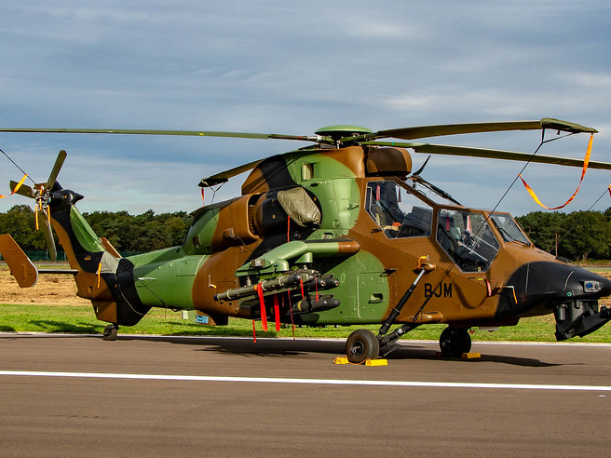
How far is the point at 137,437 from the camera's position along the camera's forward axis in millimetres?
7030

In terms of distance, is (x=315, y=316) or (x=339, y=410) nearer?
(x=339, y=410)

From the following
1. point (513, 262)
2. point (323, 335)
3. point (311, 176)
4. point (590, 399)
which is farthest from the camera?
point (323, 335)

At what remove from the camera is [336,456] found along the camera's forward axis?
627cm

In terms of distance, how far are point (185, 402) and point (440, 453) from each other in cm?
368

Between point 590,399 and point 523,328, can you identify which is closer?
point 590,399

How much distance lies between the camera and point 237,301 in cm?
1540

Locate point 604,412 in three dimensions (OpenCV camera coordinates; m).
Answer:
(3.27, 2.02, 8.18)

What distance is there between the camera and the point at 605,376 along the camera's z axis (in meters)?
11.3

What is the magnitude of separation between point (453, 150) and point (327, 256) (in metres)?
2.99

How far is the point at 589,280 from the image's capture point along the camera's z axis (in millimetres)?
11657

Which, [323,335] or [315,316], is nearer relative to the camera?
[315,316]

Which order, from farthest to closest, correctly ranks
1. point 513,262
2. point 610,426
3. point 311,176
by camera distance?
point 311,176 → point 513,262 → point 610,426

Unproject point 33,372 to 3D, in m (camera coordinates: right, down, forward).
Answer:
(-4.23, 2.23, 11.81)

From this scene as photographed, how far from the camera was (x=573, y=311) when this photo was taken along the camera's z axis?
11.7 meters

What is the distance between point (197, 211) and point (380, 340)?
19.7 feet

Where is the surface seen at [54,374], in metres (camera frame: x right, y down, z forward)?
(-3.82, 2.22, 11.59)

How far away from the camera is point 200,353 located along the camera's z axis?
1506cm

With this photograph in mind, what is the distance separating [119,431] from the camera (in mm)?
7274

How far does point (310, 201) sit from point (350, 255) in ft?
4.61

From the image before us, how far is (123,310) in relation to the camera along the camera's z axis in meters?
18.7

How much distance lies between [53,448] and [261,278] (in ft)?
25.5

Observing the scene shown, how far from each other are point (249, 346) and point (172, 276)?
234cm
